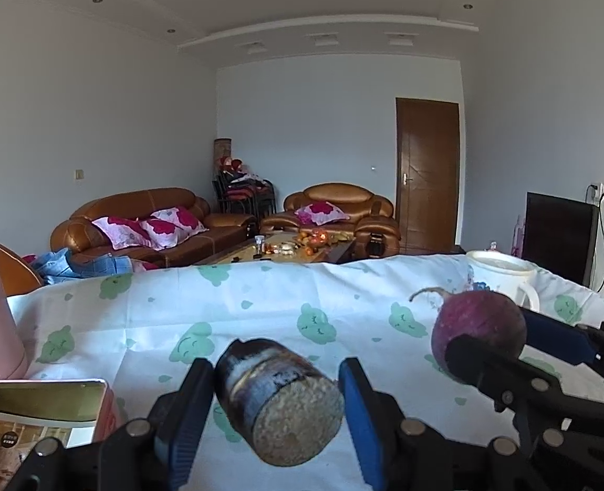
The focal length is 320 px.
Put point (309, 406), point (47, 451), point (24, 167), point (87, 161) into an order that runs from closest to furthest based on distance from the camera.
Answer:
point (47, 451) → point (309, 406) → point (24, 167) → point (87, 161)

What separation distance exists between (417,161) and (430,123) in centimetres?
58.5

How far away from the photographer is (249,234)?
3548 millimetres

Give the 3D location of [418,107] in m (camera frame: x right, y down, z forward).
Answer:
(1.602, -1.904, 3.897)

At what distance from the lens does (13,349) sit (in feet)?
0.737

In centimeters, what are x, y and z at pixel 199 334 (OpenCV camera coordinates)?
(-11.6, 9.9, 33.9)

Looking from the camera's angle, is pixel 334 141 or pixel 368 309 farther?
pixel 334 141

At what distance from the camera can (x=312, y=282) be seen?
0.414 meters

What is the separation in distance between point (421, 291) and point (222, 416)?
0.320 m

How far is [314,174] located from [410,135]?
142.9 centimetres

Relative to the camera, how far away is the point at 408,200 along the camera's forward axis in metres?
4.155

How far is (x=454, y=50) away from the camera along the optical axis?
3355 mm

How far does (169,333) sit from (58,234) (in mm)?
2444

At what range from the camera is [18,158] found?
5.494 ft

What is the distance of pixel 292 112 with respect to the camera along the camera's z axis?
4.267 meters

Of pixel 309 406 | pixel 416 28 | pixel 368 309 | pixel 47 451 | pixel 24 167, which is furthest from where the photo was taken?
pixel 416 28

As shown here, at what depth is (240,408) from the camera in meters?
0.091

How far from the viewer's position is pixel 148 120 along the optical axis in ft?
10.365

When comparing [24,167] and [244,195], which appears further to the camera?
[244,195]

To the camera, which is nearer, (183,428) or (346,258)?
(183,428)

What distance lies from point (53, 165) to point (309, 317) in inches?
107.94

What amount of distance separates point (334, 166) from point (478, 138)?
1959 millimetres

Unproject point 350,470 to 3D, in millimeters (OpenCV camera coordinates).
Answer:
(36, 146, 173)
